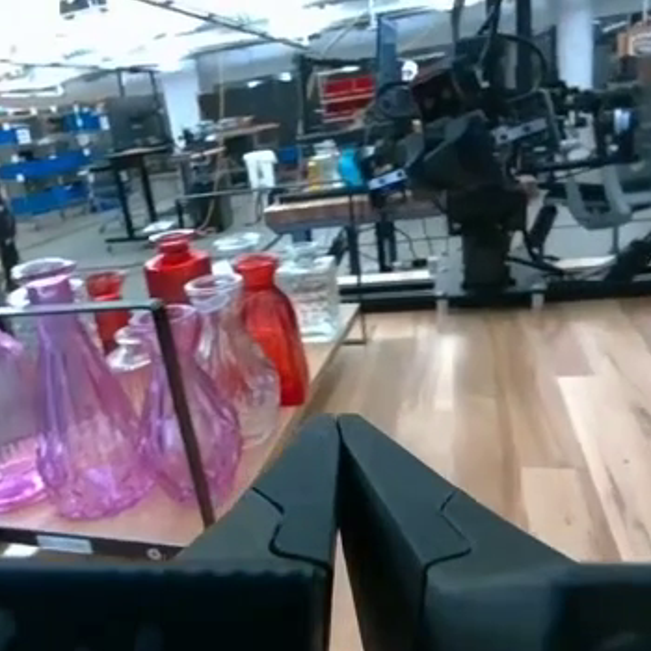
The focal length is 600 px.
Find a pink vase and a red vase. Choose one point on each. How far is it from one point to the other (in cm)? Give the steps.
Pink vase: at (99, 478), depth: about 34.8 cm
Red vase: at (268, 313), depth: about 43.8 cm
Difference across the image: about 13.7 cm
Depth difference = 43.8 - 34.8 = 9.0 cm
Distance = sqrt(difference across the image^2 + depth difference^2) = sqrt(13.7^2 + 9.0^2) = 16.4 cm
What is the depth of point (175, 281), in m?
0.453
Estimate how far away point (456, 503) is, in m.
0.071
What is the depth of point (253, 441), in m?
0.394
